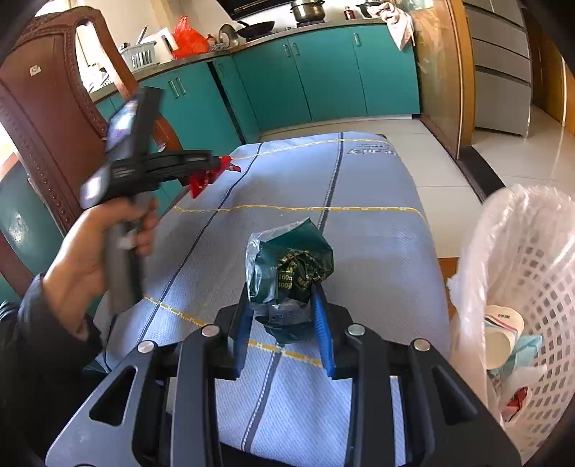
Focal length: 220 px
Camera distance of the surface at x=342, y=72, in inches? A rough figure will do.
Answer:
I'd estimate 46 in.
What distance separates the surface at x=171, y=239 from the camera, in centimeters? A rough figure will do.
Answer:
The surface at x=171, y=239 sits about 30 cm away.
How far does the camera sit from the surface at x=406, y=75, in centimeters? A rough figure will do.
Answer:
It's 105 cm away.
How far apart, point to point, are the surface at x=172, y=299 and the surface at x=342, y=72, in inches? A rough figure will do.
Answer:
Straight line: 62 in.
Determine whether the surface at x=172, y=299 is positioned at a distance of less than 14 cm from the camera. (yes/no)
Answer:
No
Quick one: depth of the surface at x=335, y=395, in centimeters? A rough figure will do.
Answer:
I'd estimate 11 cm.
